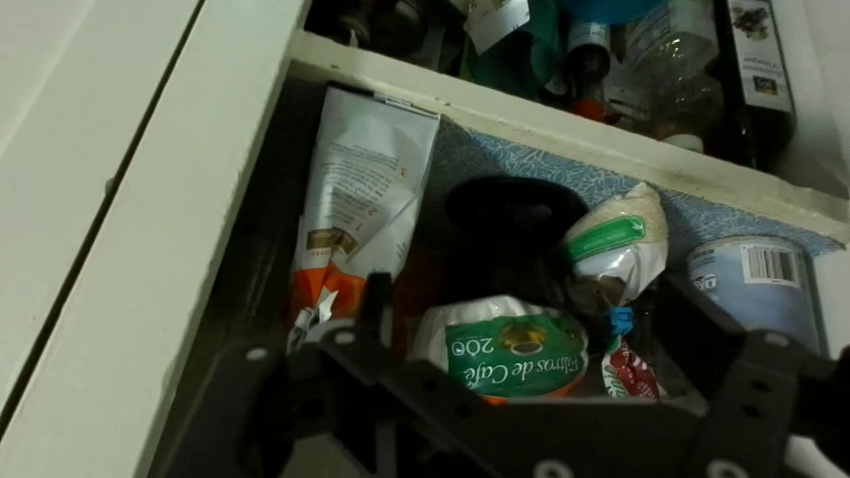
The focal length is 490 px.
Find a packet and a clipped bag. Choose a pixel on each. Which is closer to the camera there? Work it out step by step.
Packet: pixel (365, 179), depth ≈ 27.0 cm
Clipped bag: pixel (617, 246), depth ≈ 35.1 cm
Compare the depths: 27.0 < 35.1
Closer to the camera: packet
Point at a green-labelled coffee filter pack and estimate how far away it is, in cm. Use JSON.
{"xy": [518, 352], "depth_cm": 29.6}
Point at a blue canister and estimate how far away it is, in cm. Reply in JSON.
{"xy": [750, 286], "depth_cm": 37.3}
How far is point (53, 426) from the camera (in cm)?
17.1
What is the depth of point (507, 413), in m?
0.08
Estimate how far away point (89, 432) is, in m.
0.17
